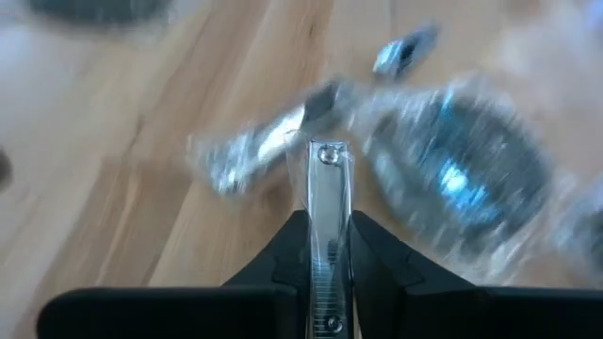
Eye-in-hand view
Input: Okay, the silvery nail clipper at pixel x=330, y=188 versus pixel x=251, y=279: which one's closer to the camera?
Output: Pixel x=251, y=279
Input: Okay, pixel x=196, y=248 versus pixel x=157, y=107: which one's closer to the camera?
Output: Pixel x=196, y=248
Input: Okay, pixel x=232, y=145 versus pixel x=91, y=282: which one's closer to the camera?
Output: Pixel x=91, y=282
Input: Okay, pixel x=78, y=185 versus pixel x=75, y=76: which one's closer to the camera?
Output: Pixel x=78, y=185
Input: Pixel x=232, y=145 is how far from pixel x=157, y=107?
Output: 4.7 cm
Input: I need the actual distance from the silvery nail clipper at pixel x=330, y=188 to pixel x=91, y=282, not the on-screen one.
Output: 8.7 cm
